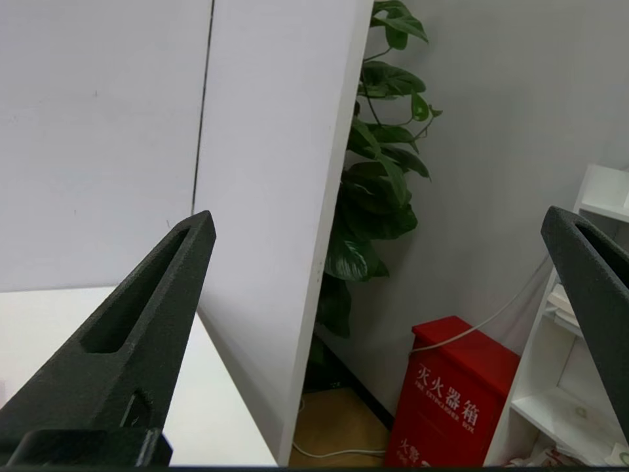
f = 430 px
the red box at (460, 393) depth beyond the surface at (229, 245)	0.245 m
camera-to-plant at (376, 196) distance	1.039 m
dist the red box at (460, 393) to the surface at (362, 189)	0.597 m
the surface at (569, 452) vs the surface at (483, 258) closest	the surface at (569, 452)
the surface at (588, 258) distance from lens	0.097 m
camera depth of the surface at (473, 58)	1.247 m
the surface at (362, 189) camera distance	1.053 m
